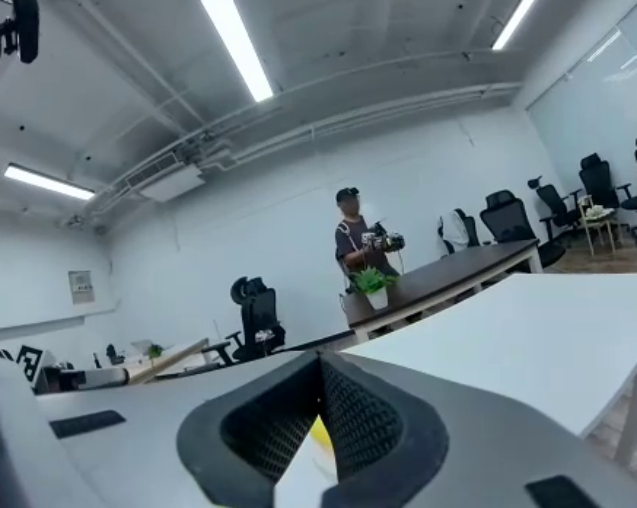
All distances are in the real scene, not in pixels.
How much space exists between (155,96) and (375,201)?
3288mm

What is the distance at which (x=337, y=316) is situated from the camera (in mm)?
3048

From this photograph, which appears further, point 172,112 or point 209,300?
point 209,300

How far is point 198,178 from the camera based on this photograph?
9.987ft

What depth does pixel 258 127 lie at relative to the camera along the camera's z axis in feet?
9.965

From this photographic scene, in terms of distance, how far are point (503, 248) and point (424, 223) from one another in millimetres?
1869

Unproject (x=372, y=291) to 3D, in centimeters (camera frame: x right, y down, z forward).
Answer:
(26.5, 18.7, 106.1)

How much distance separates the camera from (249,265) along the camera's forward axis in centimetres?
324.9

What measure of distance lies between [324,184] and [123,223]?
162.17 inches

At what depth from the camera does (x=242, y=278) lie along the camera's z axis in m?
1.444

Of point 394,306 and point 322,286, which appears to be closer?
point 394,306

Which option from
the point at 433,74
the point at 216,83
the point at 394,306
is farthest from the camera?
the point at 433,74

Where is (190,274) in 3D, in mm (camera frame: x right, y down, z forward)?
(-2125, 353, 3361)

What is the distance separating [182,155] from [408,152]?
3.362 metres

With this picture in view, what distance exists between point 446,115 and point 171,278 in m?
5.464

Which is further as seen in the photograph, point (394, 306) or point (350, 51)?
point (350, 51)

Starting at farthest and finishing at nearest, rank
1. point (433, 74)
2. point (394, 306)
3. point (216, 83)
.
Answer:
point (433, 74) → point (216, 83) → point (394, 306)

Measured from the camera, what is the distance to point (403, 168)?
9.992ft

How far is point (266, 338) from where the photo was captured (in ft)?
8.397

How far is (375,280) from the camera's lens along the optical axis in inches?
42.00

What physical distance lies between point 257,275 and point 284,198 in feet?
4.055

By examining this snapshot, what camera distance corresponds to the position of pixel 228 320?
10.595 feet

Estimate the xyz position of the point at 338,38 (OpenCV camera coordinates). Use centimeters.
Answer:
(28.0, -293.7, 224.2)
